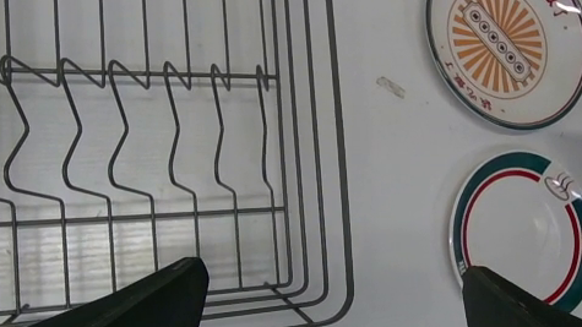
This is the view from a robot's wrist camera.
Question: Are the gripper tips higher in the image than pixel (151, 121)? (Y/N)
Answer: N.

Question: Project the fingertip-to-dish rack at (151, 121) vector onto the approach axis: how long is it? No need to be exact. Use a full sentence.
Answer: Counting only the direction the gripper points, the dish rack is ahead of the jaw tips by 22 centimetres.

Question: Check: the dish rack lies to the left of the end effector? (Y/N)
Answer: Y

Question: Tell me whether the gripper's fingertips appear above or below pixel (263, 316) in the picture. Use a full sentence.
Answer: In the picture, the gripper's fingertips are above pixel (263, 316).

